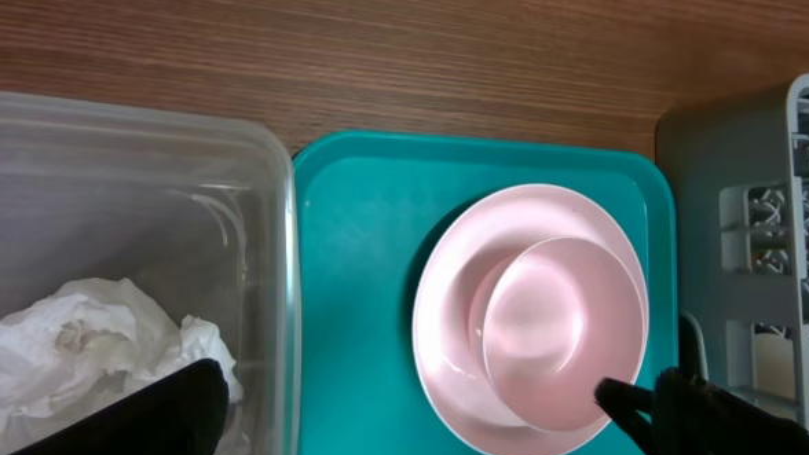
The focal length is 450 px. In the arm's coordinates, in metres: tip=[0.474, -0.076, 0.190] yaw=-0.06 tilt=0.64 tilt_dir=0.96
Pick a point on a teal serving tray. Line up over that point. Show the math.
Teal serving tray: pixel (387, 184)
Going straight down, the gripper lands at: (325, 302)
Gap right in the image ≈ 0.037 m
Gap up in the image ≈ 0.075 m
Image right, in the arm's axes = (cos(yaw), sin(yaw)) = (cos(-0.06), sin(-0.06)) = (0.998, -0.060)
Image up, in the arm's axes = (-sin(yaw), cos(yaw)) = (0.060, 0.998)
Move = gap right · image right + gap up · image up = 0.037 · (0.998, -0.060) + 0.075 · (0.060, 0.998) = (0.041, 0.073) m
Target = tip + move = (0.474, -0.076) + (0.041, 0.073) = (0.515, -0.003) m
Length of the move = √(0.041² + 0.073²) = 0.084 m
Lined up already (within 0.02 m)? 0.084 ≥ 0.02, so no
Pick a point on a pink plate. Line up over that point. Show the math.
Pink plate: pixel (530, 213)
Going straight down, the gripper lands at: (325, 302)
Gap right in the image ≈ 0.138 m
Gap up in the image ≈ 0.060 m
Image right, in the arm's axes = (cos(yaw), sin(yaw)) = (cos(-0.06), sin(-0.06)) = (0.998, -0.060)
Image up, in the arm's axes = (-sin(yaw), cos(yaw)) = (0.060, 0.998)
Move = gap right · image right + gap up · image up = 0.138 · (0.998, -0.060) + 0.060 · (0.060, 0.998) = (0.141, 0.052) m
Target = tip + move = (0.474, -0.076) + (0.141, 0.052) = (0.615, -0.024) m
Length of the move = √(0.141² + 0.052²) = 0.150 m
Lined up already (within 0.02 m)? 0.150 ≥ 0.02, so no
